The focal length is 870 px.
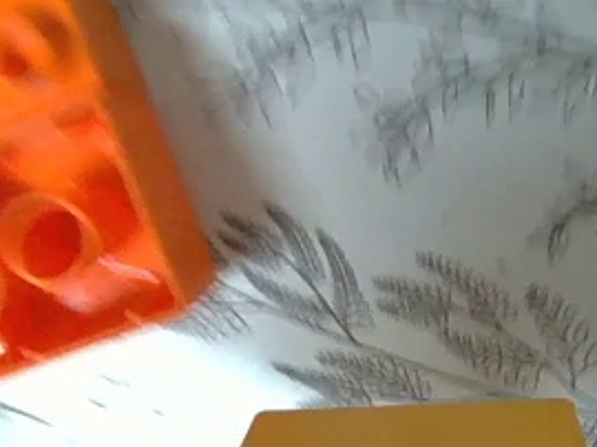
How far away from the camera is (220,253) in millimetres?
142

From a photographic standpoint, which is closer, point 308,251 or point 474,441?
point 474,441

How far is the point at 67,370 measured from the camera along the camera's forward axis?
149 mm

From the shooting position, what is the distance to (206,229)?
0.464ft

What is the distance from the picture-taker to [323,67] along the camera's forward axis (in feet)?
0.442

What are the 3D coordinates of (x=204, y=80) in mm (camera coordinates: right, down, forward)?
(-14, -22, 138)

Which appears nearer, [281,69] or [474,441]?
[474,441]

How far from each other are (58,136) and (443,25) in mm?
59

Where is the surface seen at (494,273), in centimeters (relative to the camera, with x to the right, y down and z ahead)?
(3.1, 0.8, 13.6)

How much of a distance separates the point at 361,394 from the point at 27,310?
0.176 ft

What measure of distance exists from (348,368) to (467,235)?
0.029 metres

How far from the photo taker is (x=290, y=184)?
13.8 centimetres

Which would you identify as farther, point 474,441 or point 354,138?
point 354,138

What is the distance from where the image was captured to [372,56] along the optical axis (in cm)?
13.3

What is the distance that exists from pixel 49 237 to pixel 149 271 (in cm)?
1.5

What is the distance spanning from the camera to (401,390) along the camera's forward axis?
0.141 metres

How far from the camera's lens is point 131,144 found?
4.82 inches

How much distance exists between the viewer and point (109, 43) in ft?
0.425

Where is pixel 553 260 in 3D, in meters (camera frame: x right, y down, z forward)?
(0.041, 0.006, 0.134)

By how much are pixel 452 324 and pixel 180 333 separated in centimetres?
4.5
